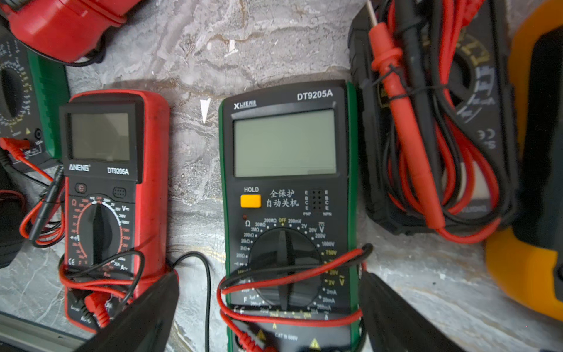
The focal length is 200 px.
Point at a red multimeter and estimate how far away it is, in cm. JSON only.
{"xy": [100, 137], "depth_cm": 15.4}
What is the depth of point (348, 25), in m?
0.135
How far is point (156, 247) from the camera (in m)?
0.161
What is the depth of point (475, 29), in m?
0.093
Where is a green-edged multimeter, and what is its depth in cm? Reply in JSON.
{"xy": [285, 143], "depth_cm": 12.1}
